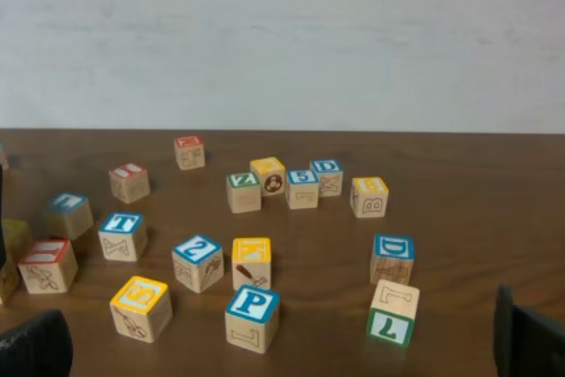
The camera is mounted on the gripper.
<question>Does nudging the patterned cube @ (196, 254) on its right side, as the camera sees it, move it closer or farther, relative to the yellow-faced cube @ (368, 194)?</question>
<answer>Farther.</answer>
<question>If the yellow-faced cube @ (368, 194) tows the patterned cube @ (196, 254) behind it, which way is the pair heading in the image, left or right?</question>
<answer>Right.</answer>
